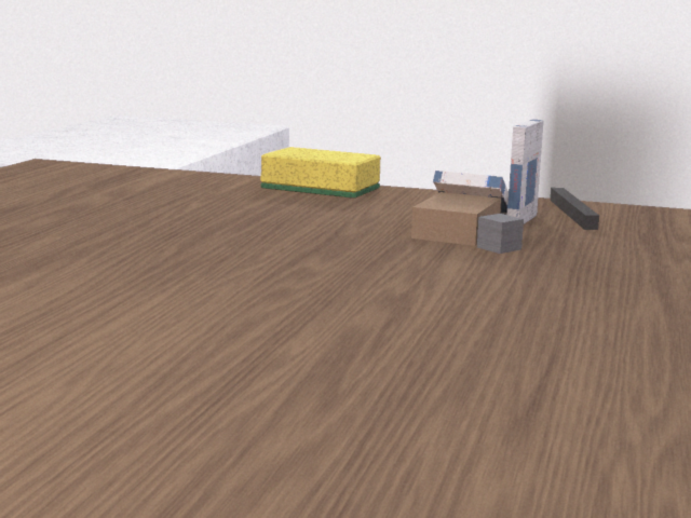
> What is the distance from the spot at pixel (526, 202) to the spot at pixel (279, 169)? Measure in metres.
0.285
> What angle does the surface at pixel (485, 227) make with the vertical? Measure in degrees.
0
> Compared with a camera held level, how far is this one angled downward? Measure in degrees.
14
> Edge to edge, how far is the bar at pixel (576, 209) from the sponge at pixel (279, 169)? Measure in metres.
0.189
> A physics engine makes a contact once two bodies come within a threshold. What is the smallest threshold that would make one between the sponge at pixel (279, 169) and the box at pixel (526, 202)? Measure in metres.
0.181
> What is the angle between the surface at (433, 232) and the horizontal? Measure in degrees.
90
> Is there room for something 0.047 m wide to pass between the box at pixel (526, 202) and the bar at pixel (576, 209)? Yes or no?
no
